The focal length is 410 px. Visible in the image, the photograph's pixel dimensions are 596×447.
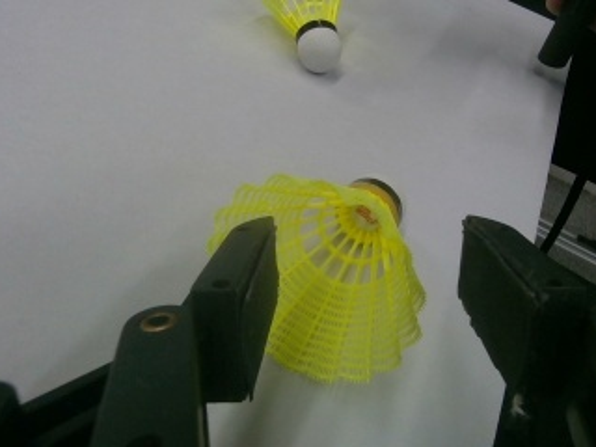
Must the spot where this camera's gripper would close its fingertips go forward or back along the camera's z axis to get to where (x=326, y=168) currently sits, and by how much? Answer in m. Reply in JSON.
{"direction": "forward", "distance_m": 0.085}

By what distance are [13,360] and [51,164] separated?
8.1 cm

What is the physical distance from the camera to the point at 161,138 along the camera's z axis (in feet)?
0.624

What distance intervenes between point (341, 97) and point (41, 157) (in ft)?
0.510

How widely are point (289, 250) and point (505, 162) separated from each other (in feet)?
0.530

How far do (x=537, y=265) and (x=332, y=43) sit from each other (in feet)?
0.668

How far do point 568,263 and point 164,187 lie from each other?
1.371m

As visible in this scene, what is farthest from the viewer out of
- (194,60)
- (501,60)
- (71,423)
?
(501,60)

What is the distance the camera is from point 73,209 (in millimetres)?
157

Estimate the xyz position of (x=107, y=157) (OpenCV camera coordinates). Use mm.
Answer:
(-80, -28, 177)

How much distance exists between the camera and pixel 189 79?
22.4 centimetres

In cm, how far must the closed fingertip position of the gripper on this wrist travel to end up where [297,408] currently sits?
5.4

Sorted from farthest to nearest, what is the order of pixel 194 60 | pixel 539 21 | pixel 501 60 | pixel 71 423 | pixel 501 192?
pixel 539 21 → pixel 501 60 → pixel 194 60 → pixel 501 192 → pixel 71 423

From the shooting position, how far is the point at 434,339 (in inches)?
5.81

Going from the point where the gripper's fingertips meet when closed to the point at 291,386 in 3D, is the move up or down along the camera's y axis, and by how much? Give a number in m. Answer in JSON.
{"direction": "down", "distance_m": 0.044}

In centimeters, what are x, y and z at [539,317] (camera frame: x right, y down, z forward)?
(4.1, 1.6, 6.5)

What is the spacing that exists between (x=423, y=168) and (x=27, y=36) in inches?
8.62

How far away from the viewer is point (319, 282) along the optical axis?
141 mm

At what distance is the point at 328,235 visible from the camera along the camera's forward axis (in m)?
0.152

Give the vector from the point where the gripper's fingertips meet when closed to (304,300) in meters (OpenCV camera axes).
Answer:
(-0.016, 0.018, 0.024)

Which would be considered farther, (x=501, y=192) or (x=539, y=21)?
(x=539, y=21)

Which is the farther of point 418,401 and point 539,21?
point 539,21

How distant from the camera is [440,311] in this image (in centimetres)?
15.6

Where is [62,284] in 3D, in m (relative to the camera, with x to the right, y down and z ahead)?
(-0.077, 0.020, 0.138)

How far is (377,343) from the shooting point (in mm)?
124

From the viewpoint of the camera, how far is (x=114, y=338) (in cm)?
13.0

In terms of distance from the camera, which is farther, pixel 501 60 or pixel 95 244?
pixel 501 60
